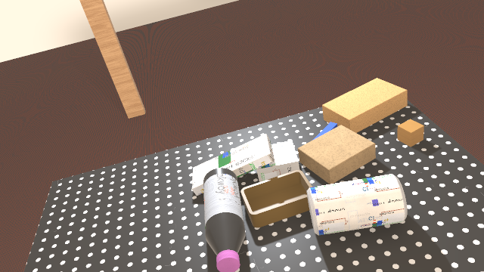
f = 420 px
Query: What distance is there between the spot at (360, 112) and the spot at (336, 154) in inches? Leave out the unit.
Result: 5
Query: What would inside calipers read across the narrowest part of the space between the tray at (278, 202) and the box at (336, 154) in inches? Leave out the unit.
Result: 1
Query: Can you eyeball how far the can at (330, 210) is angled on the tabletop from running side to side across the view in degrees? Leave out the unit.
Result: 1
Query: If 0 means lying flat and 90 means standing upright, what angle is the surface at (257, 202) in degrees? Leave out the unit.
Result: 0
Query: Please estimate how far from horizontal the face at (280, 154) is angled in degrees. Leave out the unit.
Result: 0
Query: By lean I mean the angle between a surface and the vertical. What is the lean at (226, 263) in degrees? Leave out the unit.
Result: 0
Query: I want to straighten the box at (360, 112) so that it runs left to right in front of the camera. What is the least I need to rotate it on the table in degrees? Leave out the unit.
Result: 29
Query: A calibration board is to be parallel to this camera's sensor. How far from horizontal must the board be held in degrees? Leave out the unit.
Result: 57
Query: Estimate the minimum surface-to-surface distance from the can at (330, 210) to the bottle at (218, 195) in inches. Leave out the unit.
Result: 4
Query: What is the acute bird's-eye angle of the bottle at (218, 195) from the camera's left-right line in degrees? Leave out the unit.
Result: 84
